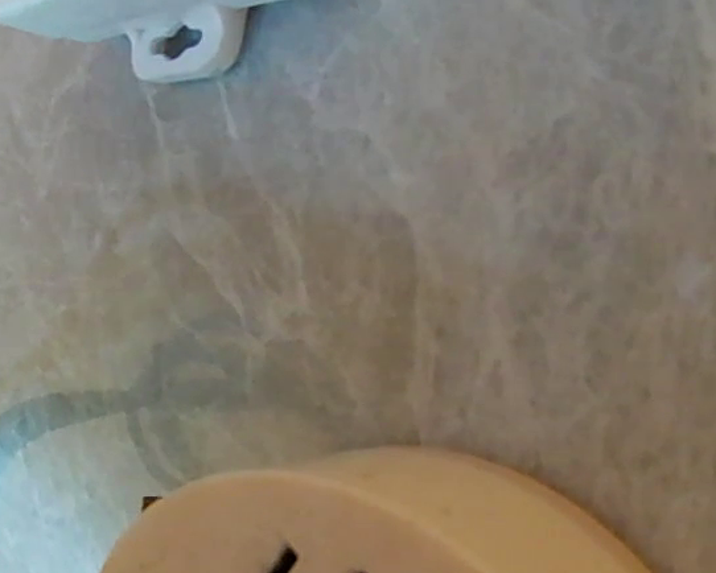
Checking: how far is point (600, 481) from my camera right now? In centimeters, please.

Roughly 10.7 cm.

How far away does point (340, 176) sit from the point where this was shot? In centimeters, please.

Roughly 13.8 cm.

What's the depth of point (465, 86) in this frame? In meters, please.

Roughly 0.124 m.

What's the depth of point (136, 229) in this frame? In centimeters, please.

Roughly 17.0 cm.

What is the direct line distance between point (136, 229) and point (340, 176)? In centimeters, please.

Roughly 5.2 cm.

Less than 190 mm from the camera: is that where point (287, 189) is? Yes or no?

Yes.

